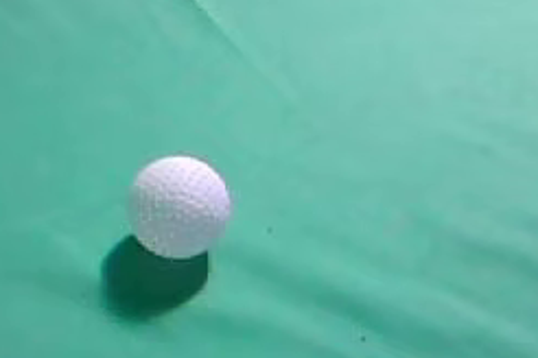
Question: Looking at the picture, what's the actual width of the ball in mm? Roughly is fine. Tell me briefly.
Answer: roughly 38 mm

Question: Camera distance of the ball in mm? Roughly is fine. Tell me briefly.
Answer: 402 mm.

